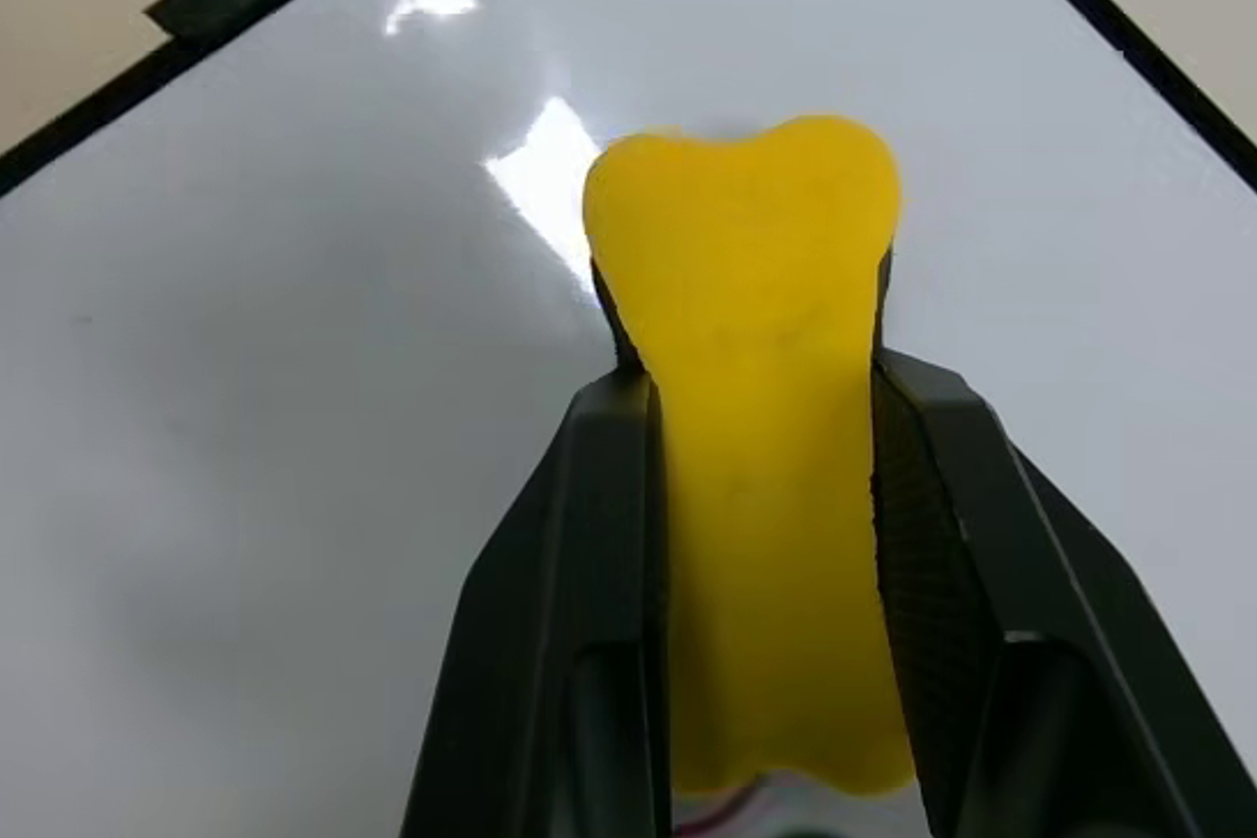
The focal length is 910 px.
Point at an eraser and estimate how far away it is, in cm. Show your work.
Location: (751, 450)
Edge pixels: (741, 138), (753, 775)
Size in pixels = √((753 - 741)² + (775 - 138)²) = 637 px
Actual size ≈ 6.5 cm
Distance from the camera = focal length · actual size / size in pixels = 910 · 6.5 / 637 = 9.3 cm
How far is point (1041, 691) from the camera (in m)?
0.06
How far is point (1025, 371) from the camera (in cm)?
11.5
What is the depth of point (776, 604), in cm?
8.8
